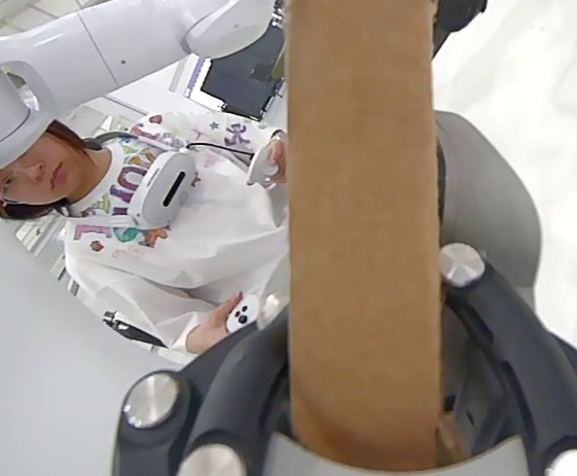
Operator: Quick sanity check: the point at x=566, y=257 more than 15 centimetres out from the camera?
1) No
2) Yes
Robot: 2
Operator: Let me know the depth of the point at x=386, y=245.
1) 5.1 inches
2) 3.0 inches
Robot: 2
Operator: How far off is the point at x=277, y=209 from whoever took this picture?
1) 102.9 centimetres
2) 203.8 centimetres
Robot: 1
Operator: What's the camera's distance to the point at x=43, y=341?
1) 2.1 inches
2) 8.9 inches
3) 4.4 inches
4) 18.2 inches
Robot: 4
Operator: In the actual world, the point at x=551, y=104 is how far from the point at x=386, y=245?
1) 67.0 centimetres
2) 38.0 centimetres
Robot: 2
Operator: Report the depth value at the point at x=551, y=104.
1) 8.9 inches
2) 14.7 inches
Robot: 2
